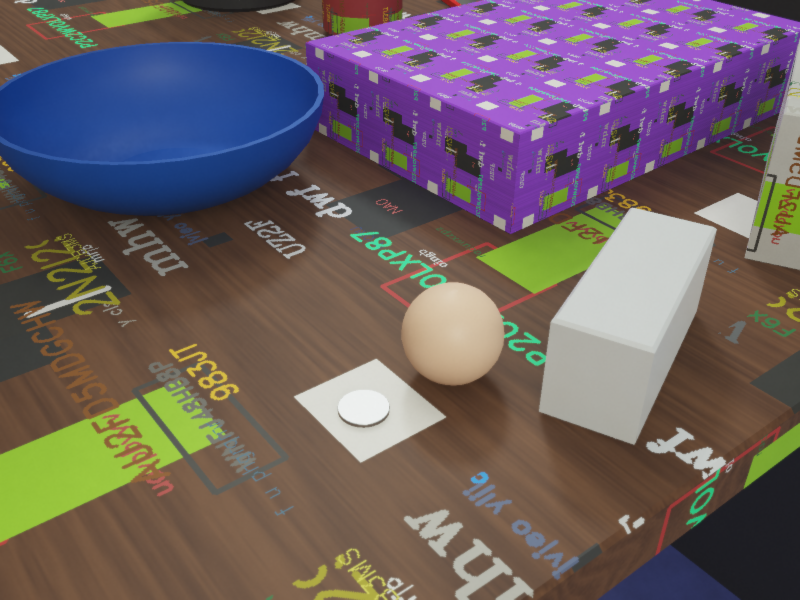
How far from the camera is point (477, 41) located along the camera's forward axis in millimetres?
523

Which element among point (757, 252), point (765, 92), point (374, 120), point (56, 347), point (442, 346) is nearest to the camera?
point (442, 346)

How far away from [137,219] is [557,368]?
0.247 m

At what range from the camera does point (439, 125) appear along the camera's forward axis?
452mm

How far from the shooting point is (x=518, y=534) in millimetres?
279

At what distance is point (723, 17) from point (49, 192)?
1.422ft

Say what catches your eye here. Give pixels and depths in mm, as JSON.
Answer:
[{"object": "block", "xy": [625, 324], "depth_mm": 300}, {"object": "bowl", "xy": [158, 124], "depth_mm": 527}]

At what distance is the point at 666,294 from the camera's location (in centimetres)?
31.6

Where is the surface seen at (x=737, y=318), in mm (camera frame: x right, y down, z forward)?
(149, 8, 381)

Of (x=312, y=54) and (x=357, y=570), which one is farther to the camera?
(x=312, y=54)

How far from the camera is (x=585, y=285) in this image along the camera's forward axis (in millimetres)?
320

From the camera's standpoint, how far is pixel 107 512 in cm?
28.5

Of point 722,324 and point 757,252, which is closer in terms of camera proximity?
point 722,324

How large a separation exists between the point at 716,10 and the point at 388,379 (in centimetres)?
39.6

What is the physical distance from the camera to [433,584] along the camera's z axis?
0.862 ft

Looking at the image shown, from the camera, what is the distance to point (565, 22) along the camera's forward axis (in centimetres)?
55.7

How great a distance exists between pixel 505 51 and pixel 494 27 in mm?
47

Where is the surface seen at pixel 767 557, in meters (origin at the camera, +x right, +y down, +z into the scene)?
(0.500, 0.350, 1.175)
